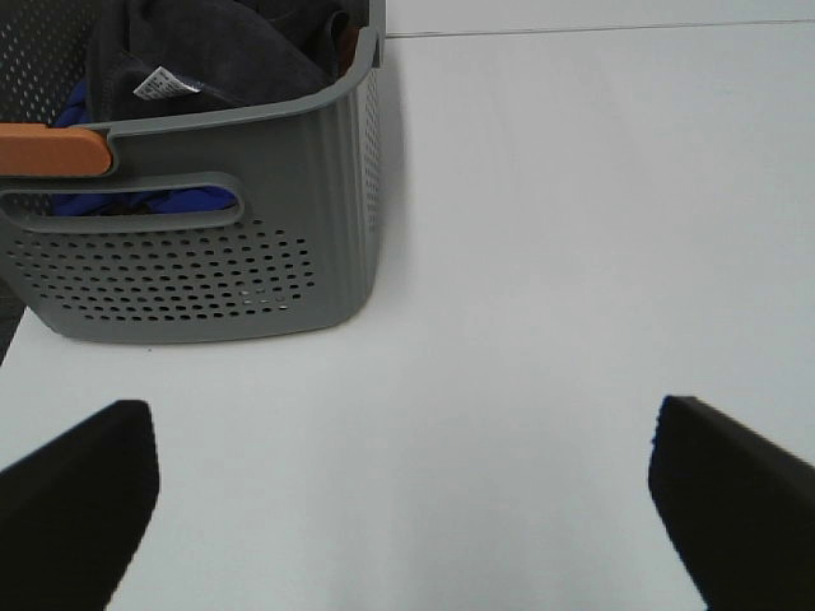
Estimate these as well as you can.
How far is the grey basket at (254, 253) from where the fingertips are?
Approx. 26.0 cm
